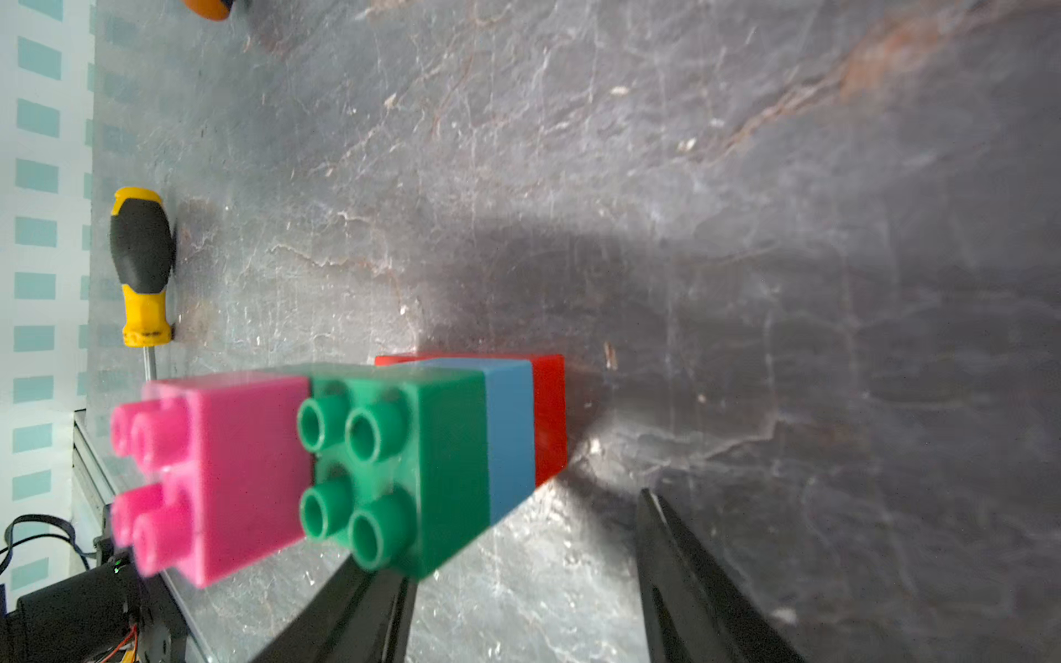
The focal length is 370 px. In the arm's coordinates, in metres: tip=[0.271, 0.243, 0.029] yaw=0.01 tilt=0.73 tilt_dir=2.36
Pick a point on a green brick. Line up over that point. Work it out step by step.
Green brick: pixel (402, 454)
Going straight down, the gripper lands at: (560, 502)
Offset right in the image ~ -0.004 m
Offset up in the image ~ 0.027 m
Image right, in the arm's axes = (cos(yaw), sin(yaw)) = (cos(0.01), sin(0.01)) = (1.000, 0.010)
Image up, in the arm's axes = (-sin(yaw), cos(yaw)) = (-0.010, 1.000)
Move = offset right * image right + offset up * image up = -0.004 * (1.000, 0.010) + 0.027 * (-0.010, 1.000) = (-0.004, 0.027) m
Target = tip + move = (0.271, 0.243) + (-0.004, 0.027) = (0.267, 0.270) m
Length of the move = sqrt((-0.004)**2 + 0.027**2) = 0.027 m
Lined up to begin with (within 0.02 m)? 0.027 >= 0.02, so no
